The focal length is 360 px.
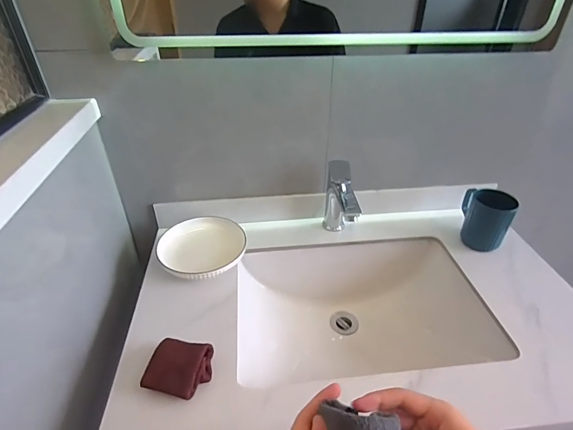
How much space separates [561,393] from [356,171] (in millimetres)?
966

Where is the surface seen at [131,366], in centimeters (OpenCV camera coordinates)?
(-22.7, 22.1, 52.0)

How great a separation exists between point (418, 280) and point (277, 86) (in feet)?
1.630

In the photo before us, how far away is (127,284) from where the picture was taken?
0.792 metres

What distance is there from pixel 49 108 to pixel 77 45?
0.119 m

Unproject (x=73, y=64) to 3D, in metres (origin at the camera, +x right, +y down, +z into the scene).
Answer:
(-0.367, -0.260, 0.615)

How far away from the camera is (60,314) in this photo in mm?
529

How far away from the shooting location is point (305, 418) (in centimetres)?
32.8

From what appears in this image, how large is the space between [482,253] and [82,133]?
0.794 meters

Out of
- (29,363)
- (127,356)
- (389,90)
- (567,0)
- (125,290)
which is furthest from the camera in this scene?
(389,90)

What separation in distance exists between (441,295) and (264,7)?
43.89 inches

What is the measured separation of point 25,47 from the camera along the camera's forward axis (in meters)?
0.581

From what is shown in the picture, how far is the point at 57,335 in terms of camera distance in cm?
52.0

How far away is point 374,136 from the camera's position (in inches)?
51.43

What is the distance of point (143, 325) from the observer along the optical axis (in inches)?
22.64

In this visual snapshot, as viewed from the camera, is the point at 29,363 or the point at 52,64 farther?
the point at 52,64

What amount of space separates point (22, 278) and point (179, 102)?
15.58 inches

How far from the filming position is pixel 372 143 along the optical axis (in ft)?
4.335

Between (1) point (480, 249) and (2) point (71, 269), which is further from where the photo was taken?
(1) point (480, 249)

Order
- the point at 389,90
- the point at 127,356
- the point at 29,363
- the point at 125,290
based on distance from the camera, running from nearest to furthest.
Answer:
the point at 29,363
the point at 127,356
the point at 125,290
the point at 389,90

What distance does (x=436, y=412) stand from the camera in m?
0.321

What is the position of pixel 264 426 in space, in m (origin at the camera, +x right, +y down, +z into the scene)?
(-0.030, 0.283, 0.477)

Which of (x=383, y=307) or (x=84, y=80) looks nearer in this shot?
(x=84, y=80)
